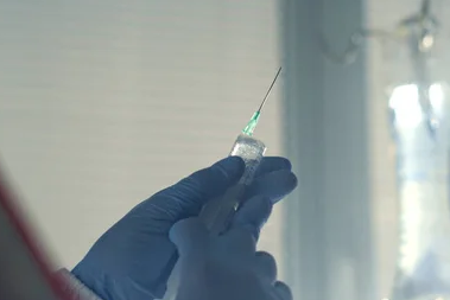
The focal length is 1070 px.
Operator: Estimate how far from the lens the metal hook at (352, 45) is. Measure in cm. Leave out the unit.
Robot: 118.2
Operator: Between the needle at (259, 110) and the syringe at (233, 195), what's the distance in cm? Leave out the unit.
Robot: 9.2
Operator: Is it the iv bag or the syringe at (233, 195) that's closer to the camera?
Robot: syringe
Operator: Estimate how far from the lens the needle is. Measure in cm. Leave out the unit.
Robot: 83.8
Operator: Tell me the distance from the viewpoint to the blue latex glove at (149, 240). Measure in cm. Leave out the unit.
Robot: 79.8
Operator: Distance, the blue latex glove at (149, 240) to the metal hook at (352, 45) in cm? Leave out the unit.
Robot: 46.1
Operator: What's the range from the camera to the spot at (12, 5) in cm? Leave out the unit.
Robot: 107.5
